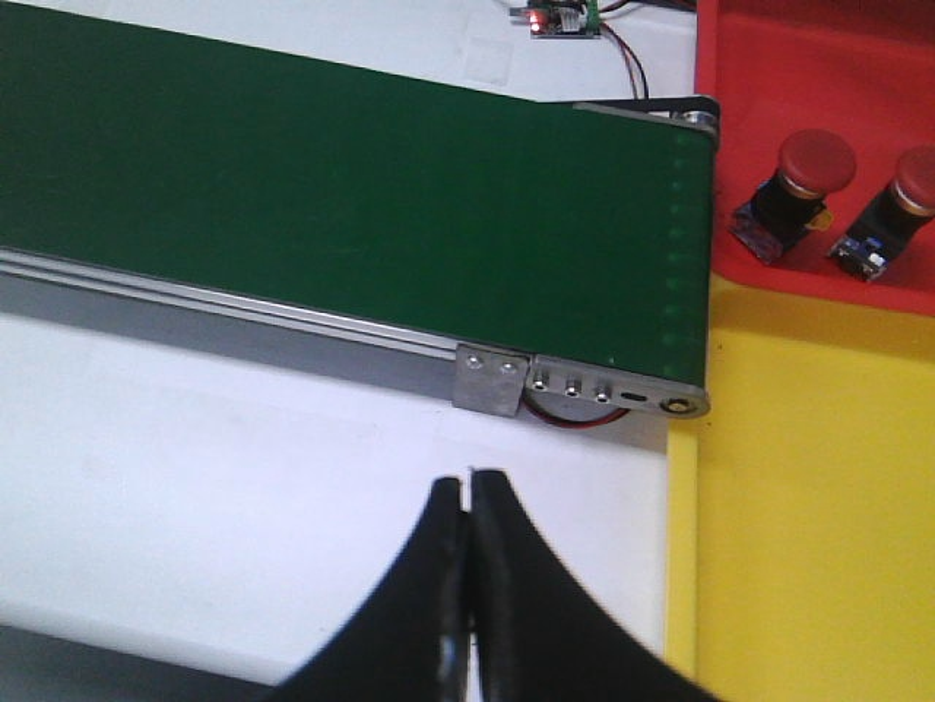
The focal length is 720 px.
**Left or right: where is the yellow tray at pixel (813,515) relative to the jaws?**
right

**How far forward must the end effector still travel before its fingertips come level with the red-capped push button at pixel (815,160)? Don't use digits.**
two hundred seventy-three millimetres

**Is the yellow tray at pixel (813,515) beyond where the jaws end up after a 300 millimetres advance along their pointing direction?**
nope

